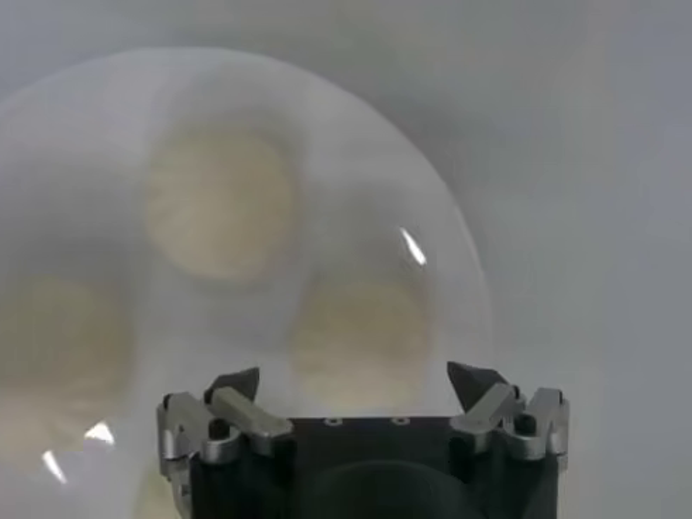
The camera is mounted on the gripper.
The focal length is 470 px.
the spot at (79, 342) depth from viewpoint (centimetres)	23.4
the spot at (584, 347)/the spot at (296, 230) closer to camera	spot at (296, 230)
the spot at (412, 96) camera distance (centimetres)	30.3
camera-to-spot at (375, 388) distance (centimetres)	28.0
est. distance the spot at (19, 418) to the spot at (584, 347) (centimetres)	35.4
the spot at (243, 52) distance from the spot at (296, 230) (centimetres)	10.3
